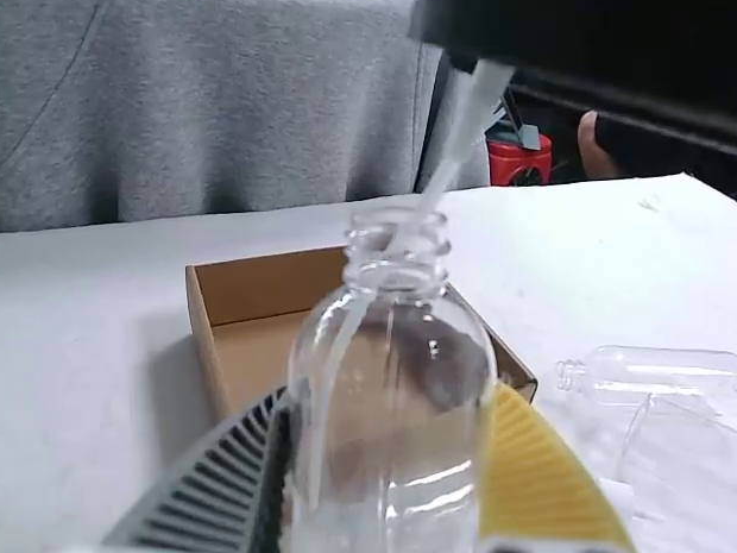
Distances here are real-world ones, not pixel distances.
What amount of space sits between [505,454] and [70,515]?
0.266 m

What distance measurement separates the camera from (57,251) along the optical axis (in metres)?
0.461

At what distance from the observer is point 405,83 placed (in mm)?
532

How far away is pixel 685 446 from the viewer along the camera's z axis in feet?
1.102

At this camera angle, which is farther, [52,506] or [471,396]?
[52,506]

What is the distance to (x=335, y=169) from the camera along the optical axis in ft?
1.831

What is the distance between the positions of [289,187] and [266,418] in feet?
1.496

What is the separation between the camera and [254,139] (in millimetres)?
505

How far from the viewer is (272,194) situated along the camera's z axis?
0.543 m

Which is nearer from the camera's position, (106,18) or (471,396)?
(471,396)

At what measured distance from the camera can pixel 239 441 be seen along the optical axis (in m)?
0.098

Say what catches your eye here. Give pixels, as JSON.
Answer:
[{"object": "upright bottle", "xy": [396, 313]}]

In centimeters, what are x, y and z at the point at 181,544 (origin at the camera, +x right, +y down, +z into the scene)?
(-2.7, 3.8, 7.7)

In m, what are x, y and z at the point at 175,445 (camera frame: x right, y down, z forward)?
(-0.112, 0.098, 0.312)

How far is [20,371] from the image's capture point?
348 millimetres

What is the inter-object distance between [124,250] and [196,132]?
0.398 feet

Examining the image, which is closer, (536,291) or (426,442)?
(426,442)

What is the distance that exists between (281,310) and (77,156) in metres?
0.225
